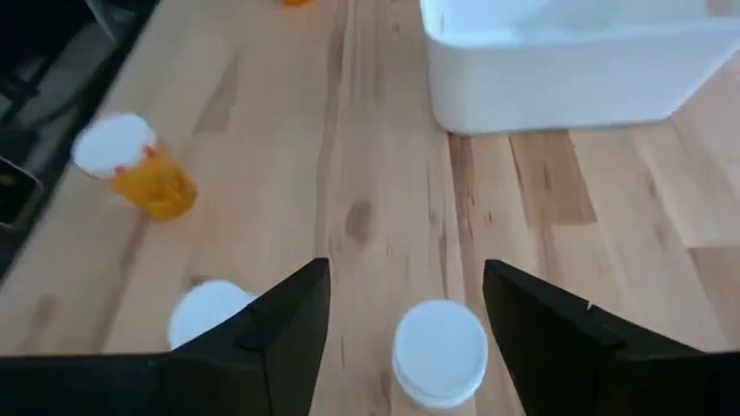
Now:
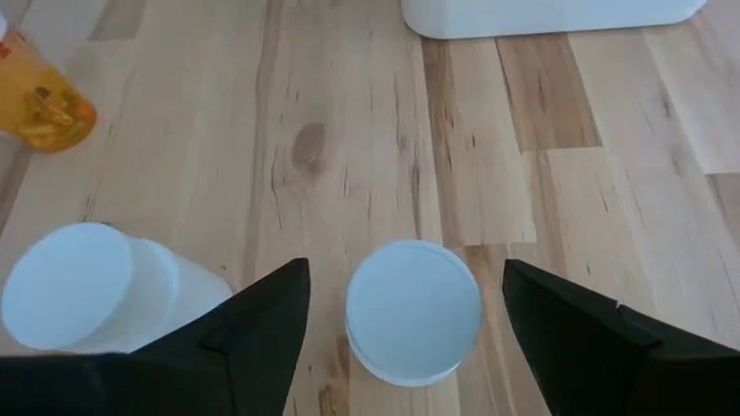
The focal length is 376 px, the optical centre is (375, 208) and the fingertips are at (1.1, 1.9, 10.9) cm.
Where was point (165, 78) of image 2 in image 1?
[248, 164]
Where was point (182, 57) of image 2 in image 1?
[260, 147]
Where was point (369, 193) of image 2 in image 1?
[406, 259]
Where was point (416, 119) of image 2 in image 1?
[444, 198]
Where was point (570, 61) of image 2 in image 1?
[570, 152]
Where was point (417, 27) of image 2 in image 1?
[444, 121]
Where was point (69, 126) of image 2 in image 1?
[178, 202]
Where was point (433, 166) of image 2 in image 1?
[457, 238]
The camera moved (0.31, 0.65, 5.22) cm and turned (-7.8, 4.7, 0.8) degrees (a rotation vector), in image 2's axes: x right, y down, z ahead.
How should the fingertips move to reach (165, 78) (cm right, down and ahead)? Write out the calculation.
In image 1: (248, 164)
Lens distortion: small
Corrected for the turn = (248, 164) rotated by (7.8, -4.7, -0.8) degrees = (208, 111)
Shift in x = 208 - 165 = 43 px
Pixels from centre = 208 - 375 = -167 px
Depth = (focal length × move right - pixels from centre × move ahead) / shift = (376 × 0.31 - (-167) × 5.22) / 43 = (116.56 - (-871.74)) / 43 = 988.3 / 43 = 23.0 cm
Right of the camera ≈ -13.0 cm
Down from the camera ≈ -8.1 cm
Offset = (right, down, depth) - fingertips = (-13.0, -8.1, 23.0) - (1.1, 1.9, 10.9) = (-14.1, -10.0, 12.1) cm
Between the fingers? no
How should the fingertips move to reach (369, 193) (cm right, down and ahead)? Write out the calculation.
In image 1: (406, 259)
Lens distortion: small
Corrected for the turn = (406, 259) rotated by (7.8, -4.7, -0.8) degrees = (375, 207)
Shift in y = 207 - 193 = 14 px
Pixels from centre = 207 - 208 = -1 px
Depth = (focal length × move down - pixels from centre × move ahead) / shift = (376 × 0.65 - (-1) × 5.22) / 14 = (244.4 - (-5.22)) / 14 = 249.62 / 14 = 17.8 cm
Right of the camera = (x - centre x) × depth / focal length = (369 - 375) × 17.8 / 376 = -0.3 cm
Down from the camera = (y - centre y) × depth / focal length = (193 - 208) × 17.8 / 376 = -0.7 cm
Offset = (right, down, depth) - fingertips = (-0.3, -0.7, 17.8) - (1.1, 1.9, 10.9) = (-1.4, -2.6, 6.9) cm
Between the fingers? no
